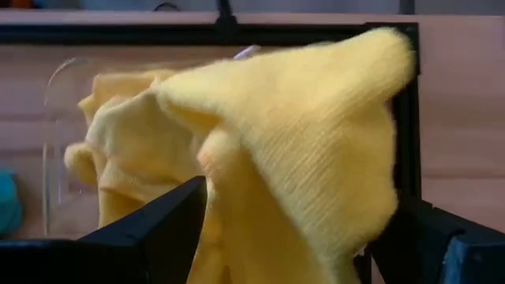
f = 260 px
If the end effector should aim straight at the teal cloth located at (11, 215), what in-plane move is needed?
Answer:
Move the gripper 11.3 inches to the left and 4.8 inches down.
At what distance from the camera does the teal cloth located at (11, 215) appear?
Answer:
Looks like 11.2 inches.
